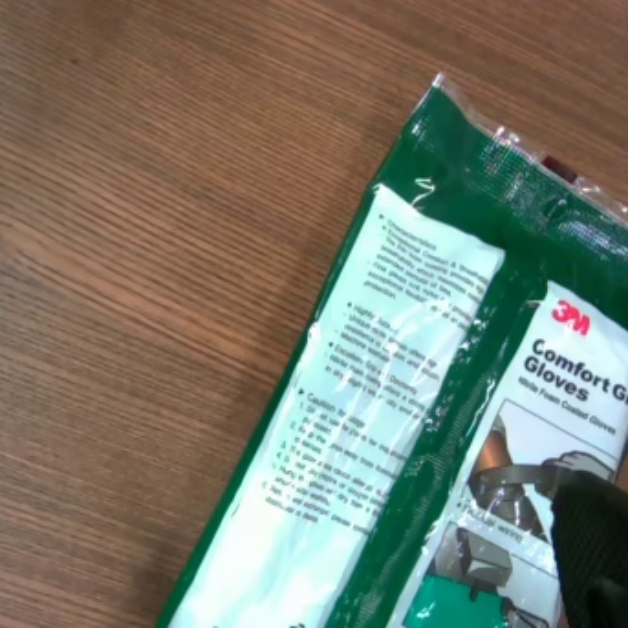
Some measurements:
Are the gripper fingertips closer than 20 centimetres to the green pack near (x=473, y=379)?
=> yes
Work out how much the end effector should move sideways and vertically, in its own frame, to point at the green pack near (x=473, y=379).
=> right: 8.2 centimetres, down: 4.4 centimetres
